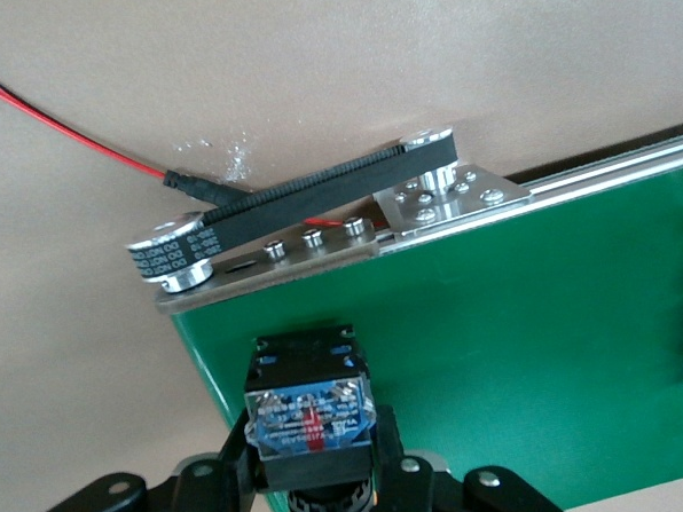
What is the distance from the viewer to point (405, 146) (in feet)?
0.560

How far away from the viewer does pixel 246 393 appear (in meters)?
0.118

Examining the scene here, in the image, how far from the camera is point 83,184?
20.0cm

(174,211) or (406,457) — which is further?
(174,211)

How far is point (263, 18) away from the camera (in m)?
0.181

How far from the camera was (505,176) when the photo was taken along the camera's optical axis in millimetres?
213

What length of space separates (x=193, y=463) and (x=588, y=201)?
146mm

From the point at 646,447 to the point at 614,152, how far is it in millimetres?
135

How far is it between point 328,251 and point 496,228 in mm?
57

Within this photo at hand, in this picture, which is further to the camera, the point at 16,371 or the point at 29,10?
the point at 16,371

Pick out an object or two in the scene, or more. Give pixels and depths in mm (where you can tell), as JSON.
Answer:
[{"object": "table", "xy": [321, 64], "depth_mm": 189}, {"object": "red wire", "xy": [101, 148]}, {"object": "green conveyor belt", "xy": [526, 329], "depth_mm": 164}]

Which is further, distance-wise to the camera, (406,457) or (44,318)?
(44,318)

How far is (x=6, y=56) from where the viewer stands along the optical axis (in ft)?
0.590

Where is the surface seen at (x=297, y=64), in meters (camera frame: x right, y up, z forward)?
(-0.019, 0.081, 0.189)

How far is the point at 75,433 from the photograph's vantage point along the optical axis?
24.9cm

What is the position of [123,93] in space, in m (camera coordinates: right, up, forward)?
(-0.092, 0.068, 0.188)

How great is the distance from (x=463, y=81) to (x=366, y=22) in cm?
4.9

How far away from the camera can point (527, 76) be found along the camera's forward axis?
19.7 centimetres
